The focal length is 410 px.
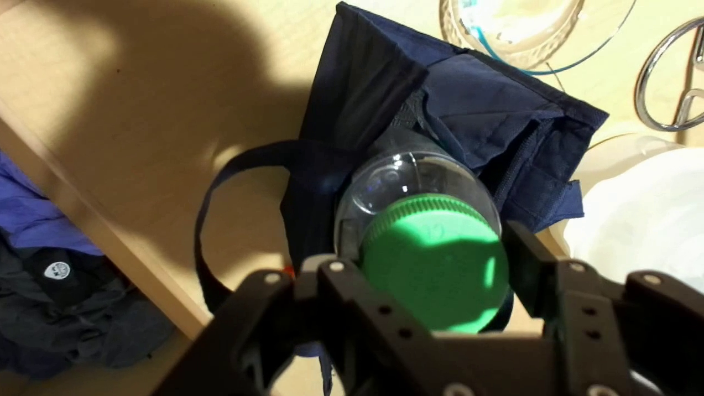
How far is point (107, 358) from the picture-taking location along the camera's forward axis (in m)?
0.793

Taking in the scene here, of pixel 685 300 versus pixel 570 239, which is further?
pixel 570 239

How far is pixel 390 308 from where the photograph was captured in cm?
9.6

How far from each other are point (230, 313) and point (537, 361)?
0.234ft

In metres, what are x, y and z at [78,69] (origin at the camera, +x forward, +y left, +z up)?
(0.396, 0.265, 0.124)

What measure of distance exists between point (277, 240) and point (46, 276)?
45.7cm

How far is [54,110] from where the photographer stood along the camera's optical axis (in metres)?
0.411

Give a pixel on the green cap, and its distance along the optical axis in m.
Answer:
(435,275), 0.148 m

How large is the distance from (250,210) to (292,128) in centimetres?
11.7

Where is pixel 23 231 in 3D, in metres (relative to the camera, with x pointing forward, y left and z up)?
(0.619, 0.497, -0.051)

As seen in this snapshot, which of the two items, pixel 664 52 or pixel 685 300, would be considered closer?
pixel 685 300

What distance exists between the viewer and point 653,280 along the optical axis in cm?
11.4

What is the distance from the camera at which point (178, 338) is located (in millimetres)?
838

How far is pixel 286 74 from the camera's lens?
421 millimetres

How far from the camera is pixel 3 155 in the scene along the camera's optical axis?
62.8 centimetres

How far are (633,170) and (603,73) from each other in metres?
0.120

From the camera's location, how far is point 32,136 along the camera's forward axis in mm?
422

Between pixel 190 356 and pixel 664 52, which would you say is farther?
pixel 664 52
